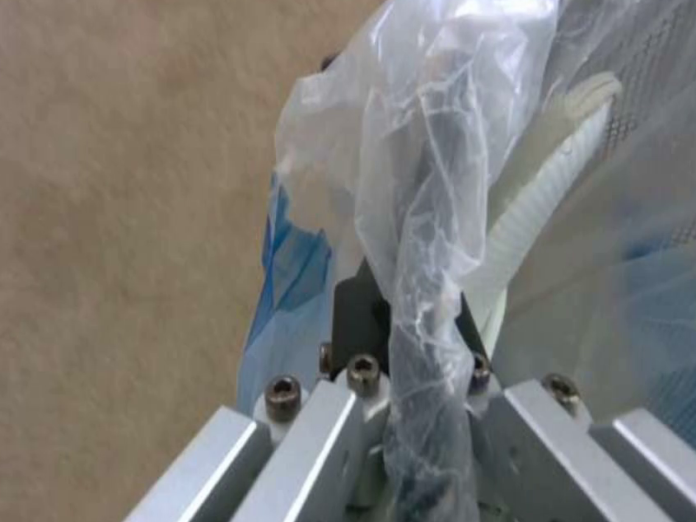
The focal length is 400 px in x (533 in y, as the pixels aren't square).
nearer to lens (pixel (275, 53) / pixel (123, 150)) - Pixel (123, 150).
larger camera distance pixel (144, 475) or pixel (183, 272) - Pixel (183, 272).
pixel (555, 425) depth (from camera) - 78 millimeters.
